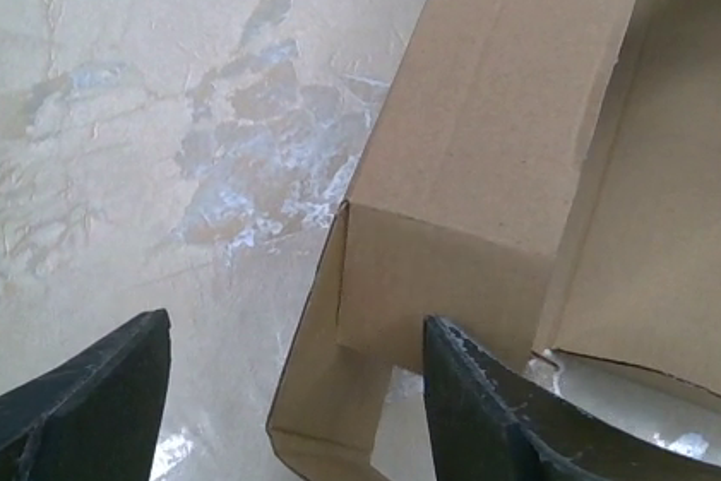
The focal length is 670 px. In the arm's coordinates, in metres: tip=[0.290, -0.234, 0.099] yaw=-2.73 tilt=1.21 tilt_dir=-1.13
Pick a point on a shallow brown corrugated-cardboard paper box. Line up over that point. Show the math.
Shallow brown corrugated-cardboard paper box: at (675, 240)
Going straight down, the gripper lands at: (297, 336)
Error right in the image ≈ 0.128 m
Error up in the image ≈ 0.048 m
Image right, in the arm's axes = (cos(yaw), sin(yaw)) = (cos(-2.73), sin(-2.73)) = (-0.916, -0.400)
Image up, in the arm's axes = (-sin(yaw), cos(yaw)) = (0.400, -0.916)
Move = error right × image right + error up × image up = 0.128 × (-0.916, -0.400) + 0.048 × (0.400, -0.916) = (-0.098, -0.095) m
Goal = tip + move = (0.290, -0.234) + (-0.098, -0.095) = (0.192, -0.329) m
Distance to move = √((-0.098)² + (-0.095)²) = 0.136 m
Lined up already (within 0.02 m)? 0.136 ≥ 0.02, so no
